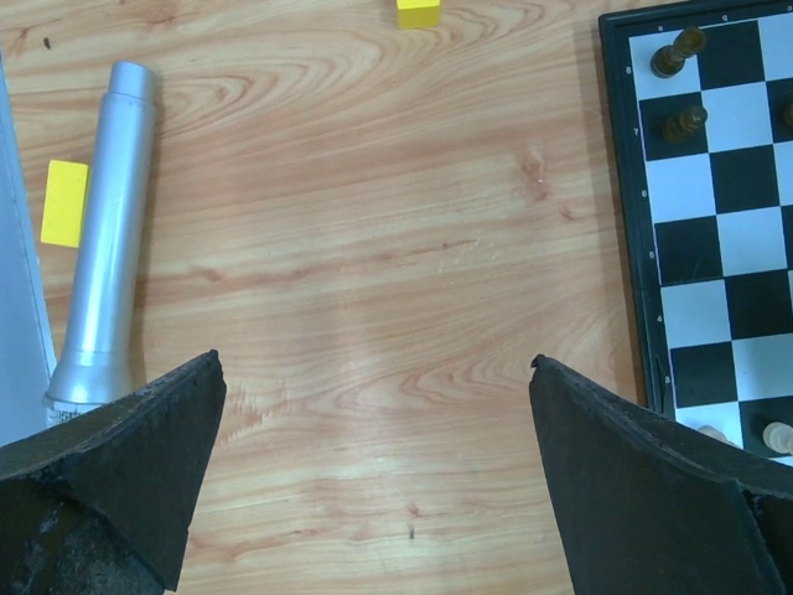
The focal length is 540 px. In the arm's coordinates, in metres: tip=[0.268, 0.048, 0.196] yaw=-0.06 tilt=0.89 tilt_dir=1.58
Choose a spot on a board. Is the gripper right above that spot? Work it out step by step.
Board: pixel (760, 201)
Where the gripper would land: (402, 331)
Offset right in the picture ≈ 0.203 m
Offset up in the picture ≈ 0.078 m
Picture right, in the arm's axes = (cos(yaw), sin(yaw)) = (cos(-0.06), sin(-0.06)) = (0.998, -0.060)
Picture up, in the arm's axes = (-sin(yaw), cos(yaw)) = (0.060, 0.998)
Move = offset right * picture right + offset up * picture up = 0.203 * (0.998, -0.060) + 0.078 * (0.060, 0.998) = (0.207, 0.066) m
Target = tip + move = (0.268, 0.048) + (0.207, 0.066) = (0.475, 0.114) m
Length of the move = sqrt(0.207^2 + 0.066^2) = 0.217 m
Lined up (within 0.02 m)? 0.217 >= 0.02, so no
